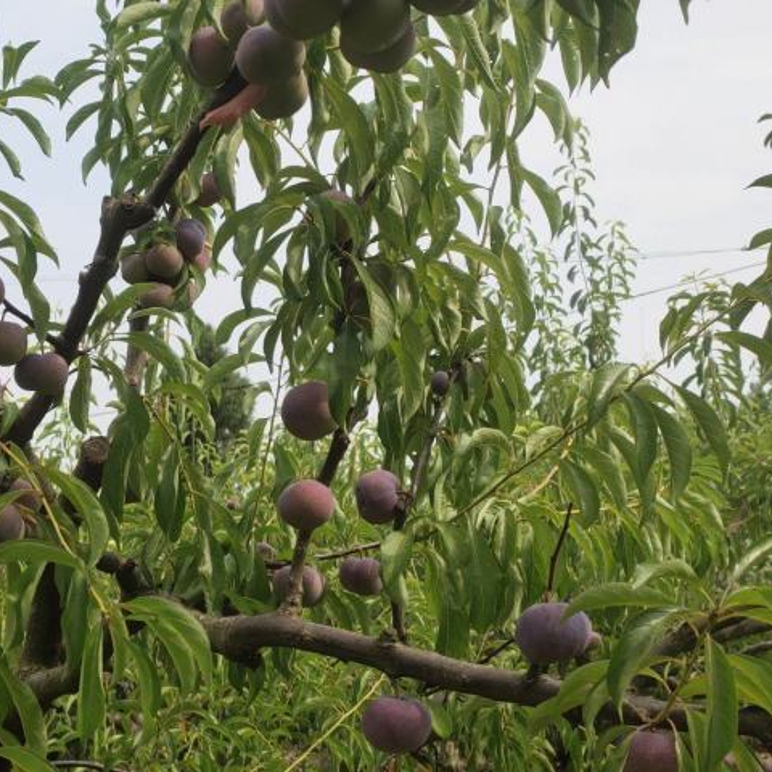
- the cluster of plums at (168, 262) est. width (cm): 9
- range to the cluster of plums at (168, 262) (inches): 65
